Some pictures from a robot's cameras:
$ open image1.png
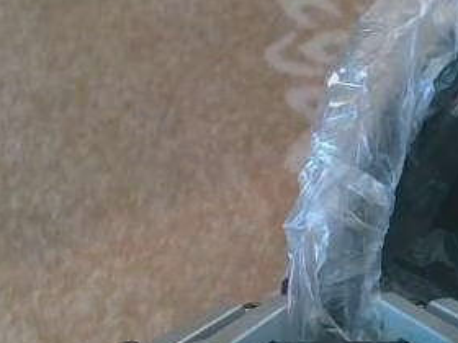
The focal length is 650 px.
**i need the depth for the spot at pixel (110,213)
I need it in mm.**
approx. 495 mm

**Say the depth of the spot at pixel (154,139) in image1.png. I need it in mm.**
approx. 519 mm

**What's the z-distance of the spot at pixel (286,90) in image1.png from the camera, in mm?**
approx. 541 mm

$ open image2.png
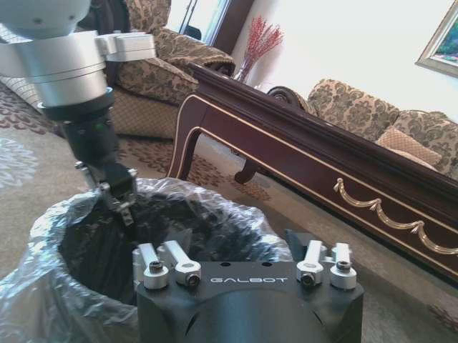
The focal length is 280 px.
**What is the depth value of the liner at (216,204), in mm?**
approx. 367 mm

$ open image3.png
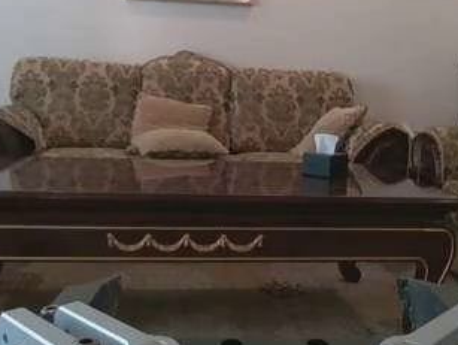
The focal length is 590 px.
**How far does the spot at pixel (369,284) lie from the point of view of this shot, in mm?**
approx. 2543 mm

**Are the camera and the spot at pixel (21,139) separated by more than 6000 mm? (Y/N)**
N

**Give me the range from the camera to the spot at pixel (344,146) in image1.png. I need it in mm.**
approx. 162 mm

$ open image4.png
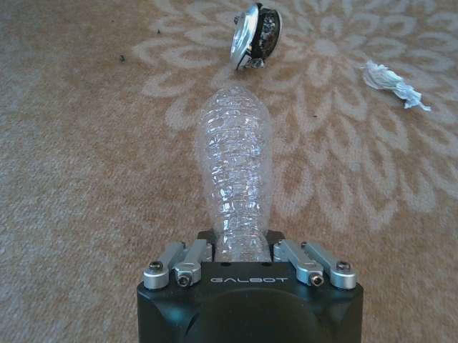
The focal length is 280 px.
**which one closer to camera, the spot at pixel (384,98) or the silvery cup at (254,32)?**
the silvery cup at (254,32)

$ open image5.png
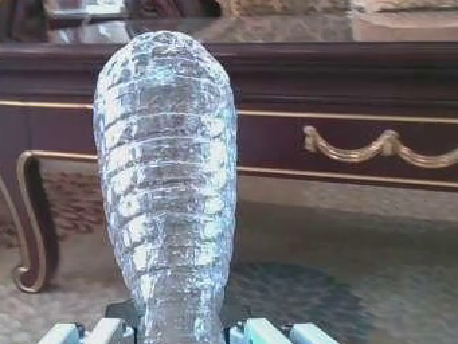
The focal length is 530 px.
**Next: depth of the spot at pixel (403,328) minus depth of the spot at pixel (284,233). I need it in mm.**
approx. -383 mm

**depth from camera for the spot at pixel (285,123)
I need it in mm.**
approx. 824 mm

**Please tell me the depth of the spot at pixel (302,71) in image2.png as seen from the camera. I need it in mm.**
approx. 2945 mm

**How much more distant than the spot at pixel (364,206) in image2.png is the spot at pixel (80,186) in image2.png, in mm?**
approx. 139 mm

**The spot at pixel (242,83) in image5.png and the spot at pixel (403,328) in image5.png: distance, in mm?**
approx. 544 mm

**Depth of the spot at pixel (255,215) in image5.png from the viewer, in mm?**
approx. 1482 mm

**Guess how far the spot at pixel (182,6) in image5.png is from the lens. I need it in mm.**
approx. 2049 mm

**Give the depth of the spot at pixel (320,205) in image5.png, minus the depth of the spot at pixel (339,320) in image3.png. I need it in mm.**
-579 mm

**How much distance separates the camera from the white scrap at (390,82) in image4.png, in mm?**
approx. 316 mm

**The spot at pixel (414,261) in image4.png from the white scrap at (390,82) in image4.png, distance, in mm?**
approx. 197 mm

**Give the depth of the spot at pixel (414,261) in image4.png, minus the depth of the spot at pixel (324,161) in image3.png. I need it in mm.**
-1840 mm

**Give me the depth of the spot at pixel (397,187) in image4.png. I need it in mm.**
approx. 274 mm

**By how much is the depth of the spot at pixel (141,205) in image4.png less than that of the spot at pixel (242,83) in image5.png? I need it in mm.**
568 mm

